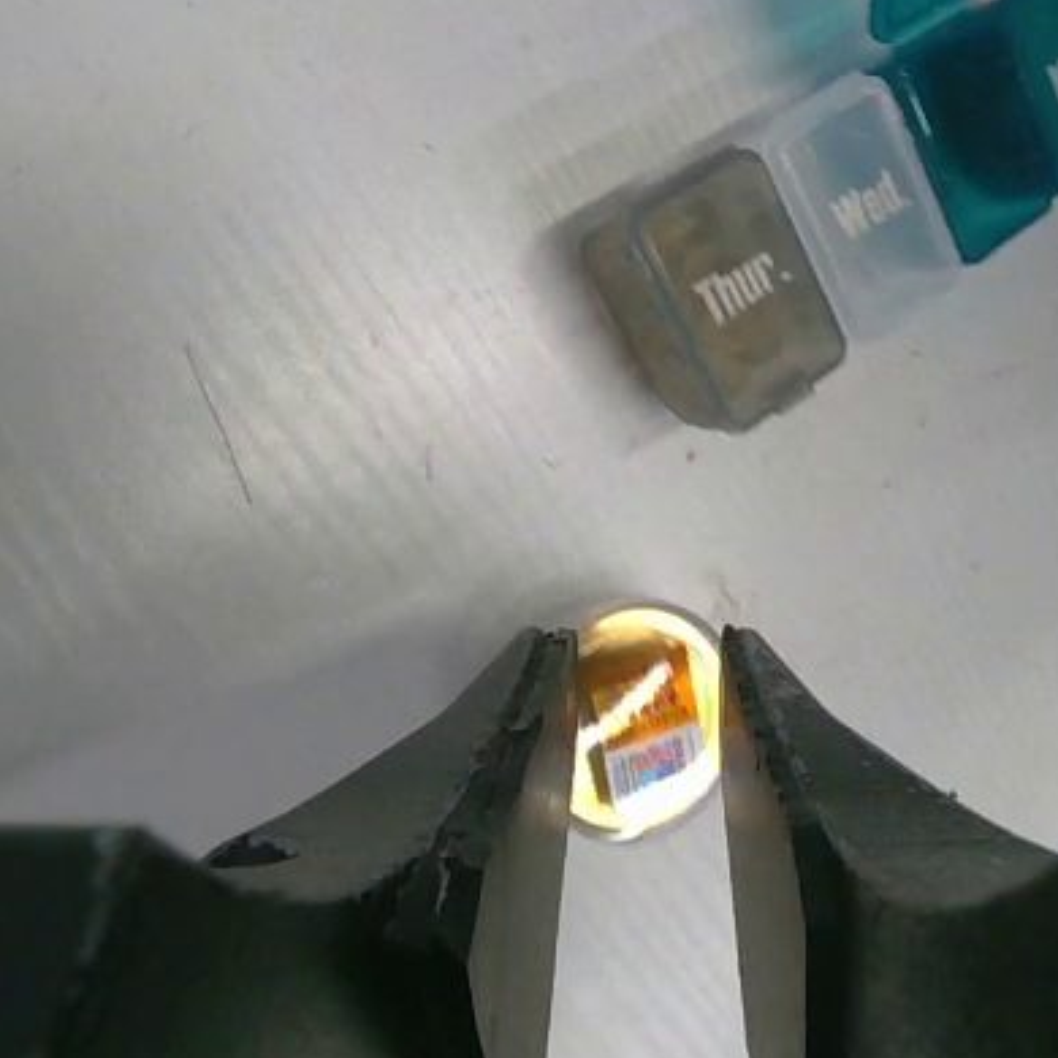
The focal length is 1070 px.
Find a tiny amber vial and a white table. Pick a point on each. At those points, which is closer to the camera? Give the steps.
Tiny amber vial: pixel (644, 752), depth ~ 16.8 cm
White table: pixel (99, 185), depth ~ 14.3 cm
Compare the depths: 14.3 < 16.8
Closer to the camera: white table
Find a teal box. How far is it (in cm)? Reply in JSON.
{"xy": [969, 131], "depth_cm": 20.0}
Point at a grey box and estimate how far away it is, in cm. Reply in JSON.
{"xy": [725, 302], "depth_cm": 16.3}
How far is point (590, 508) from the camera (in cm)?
17.9
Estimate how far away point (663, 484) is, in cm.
18.6
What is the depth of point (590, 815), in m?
0.17
